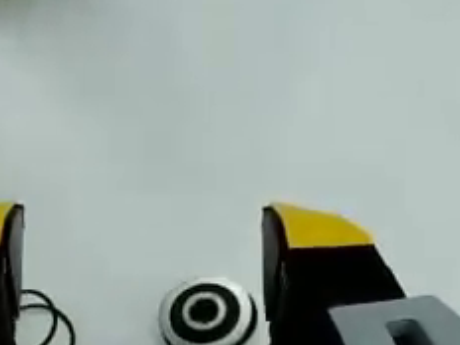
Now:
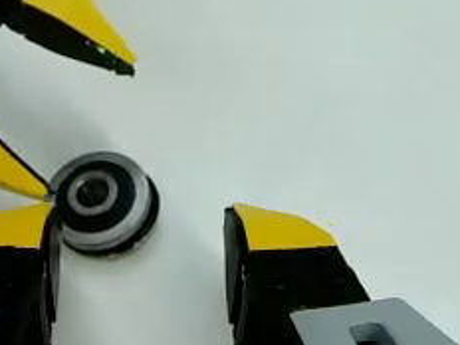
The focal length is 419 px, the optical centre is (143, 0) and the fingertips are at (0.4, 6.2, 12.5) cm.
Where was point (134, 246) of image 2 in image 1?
out of view
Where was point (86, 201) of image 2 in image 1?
[198, 317]
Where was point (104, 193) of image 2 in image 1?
[214, 311]
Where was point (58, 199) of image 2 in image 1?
[173, 317]
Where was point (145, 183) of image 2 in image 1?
[247, 299]
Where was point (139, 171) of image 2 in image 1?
[238, 287]
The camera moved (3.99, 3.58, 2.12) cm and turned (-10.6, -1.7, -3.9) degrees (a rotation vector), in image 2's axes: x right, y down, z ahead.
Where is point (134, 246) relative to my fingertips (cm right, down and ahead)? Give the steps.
Match in image 1: out of view, so can't triangulate
Depth: about 13.2 cm
Right of the camera: about -0.3 cm
Down from the camera: about 8.8 cm
From the fingertips = (right, down, depth) - fingertips = (-0.3, 8.8, 13.2) - (0.4, 6.2, 12.5) = (-0.7, 2.6, 0.7) cm
Would closing now pinch that exact spot? no
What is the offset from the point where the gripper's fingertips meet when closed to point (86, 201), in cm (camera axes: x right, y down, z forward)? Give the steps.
Match in image 1: (198, 317)
Lens distortion: too large to triangulate
Depth: about 14.0 cm
Right of the camera: about -2.1 cm
Down from the camera: about 7.4 cm
From the fingertips = (right, down, depth) - fingertips = (-2.1, 7.4, 14.0) - (0.4, 6.2, 12.5) = (-2.5, 1.2, 1.5) cm
Would closing now pinch that exact spot? maybe
